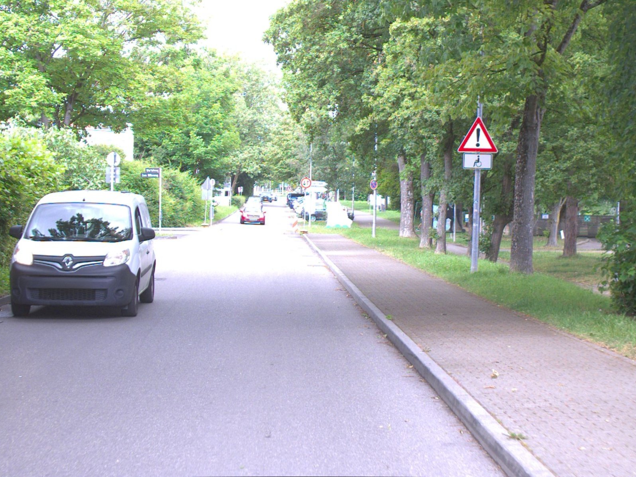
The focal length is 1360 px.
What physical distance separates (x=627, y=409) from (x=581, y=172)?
25.2 meters

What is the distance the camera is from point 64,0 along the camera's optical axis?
53059mm

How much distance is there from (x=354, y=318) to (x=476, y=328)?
327 centimetres

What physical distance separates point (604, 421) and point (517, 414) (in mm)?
648

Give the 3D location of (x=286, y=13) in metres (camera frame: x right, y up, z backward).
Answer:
(-1.06, 7.41, -45.16)

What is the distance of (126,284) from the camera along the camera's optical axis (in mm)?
19044

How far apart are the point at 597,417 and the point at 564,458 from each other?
1687 mm

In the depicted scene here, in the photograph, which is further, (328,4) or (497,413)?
(328,4)

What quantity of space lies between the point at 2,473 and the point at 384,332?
970 centimetres

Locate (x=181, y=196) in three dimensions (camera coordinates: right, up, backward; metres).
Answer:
(-7.67, 2.34, -76.64)

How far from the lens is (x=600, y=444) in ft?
27.5

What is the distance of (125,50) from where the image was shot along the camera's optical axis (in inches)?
2165

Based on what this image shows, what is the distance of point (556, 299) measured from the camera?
2082cm

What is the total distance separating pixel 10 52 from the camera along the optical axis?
2048 inches

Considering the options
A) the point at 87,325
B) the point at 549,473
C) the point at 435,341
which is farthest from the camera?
the point at 87,325

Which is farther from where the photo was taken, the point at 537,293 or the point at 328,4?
the point at 328,4

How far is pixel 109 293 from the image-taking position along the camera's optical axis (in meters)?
19.2

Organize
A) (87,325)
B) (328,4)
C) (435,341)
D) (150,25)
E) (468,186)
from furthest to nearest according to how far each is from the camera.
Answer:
(150,25) > (328,4) > (468,186) > (87,325) > (435,341)

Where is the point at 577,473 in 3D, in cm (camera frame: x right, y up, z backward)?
(141, -127, -743)

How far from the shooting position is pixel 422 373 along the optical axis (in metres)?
12.9

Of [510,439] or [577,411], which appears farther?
[577,411]

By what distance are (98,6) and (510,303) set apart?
1426 inches

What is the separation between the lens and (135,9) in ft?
177
